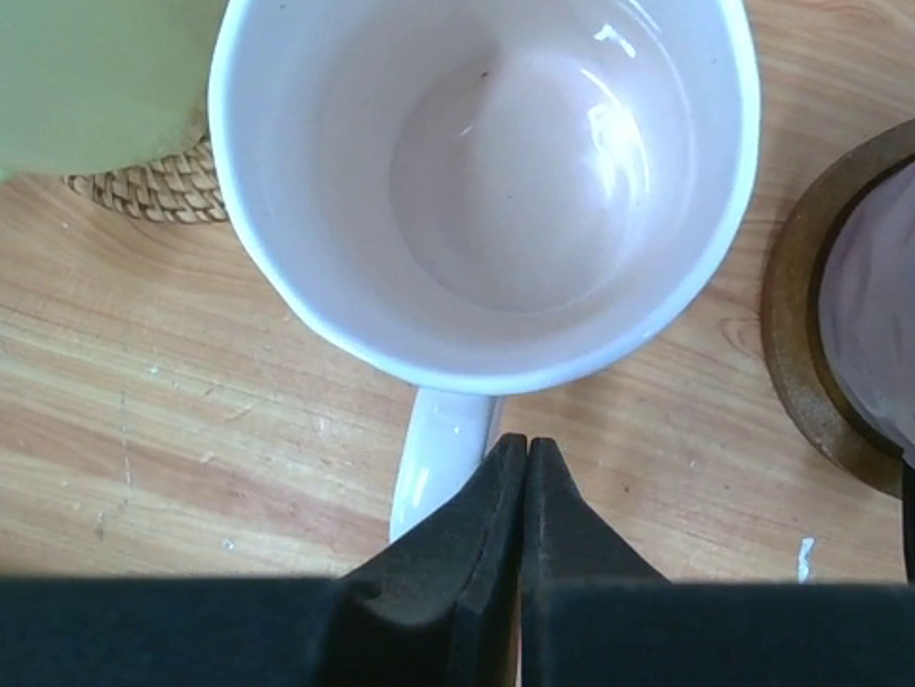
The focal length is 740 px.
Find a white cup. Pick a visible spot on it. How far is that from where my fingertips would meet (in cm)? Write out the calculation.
Where the fingertips would meet: at (527, 456), depth ≈ 14.9 cm
White cup: at (486, 111), depth ≈ 20.3 cm
Ahead = object depth − fingertip depth = 20.3 − 14.9 = 5.4 cm
Right of the fingertips ≈ -1.4 cm
Down from the fingertips ≈ -8.8 cm
Distance = √(ahead² + right² + down²) = √(5.4² + (-1.4)² + (-8.8)²) = 10.4 cm
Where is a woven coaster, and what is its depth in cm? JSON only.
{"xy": [174, 187], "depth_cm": 20.8}
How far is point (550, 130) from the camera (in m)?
0.203
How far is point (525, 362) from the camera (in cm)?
12.4
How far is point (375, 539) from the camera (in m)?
0.220
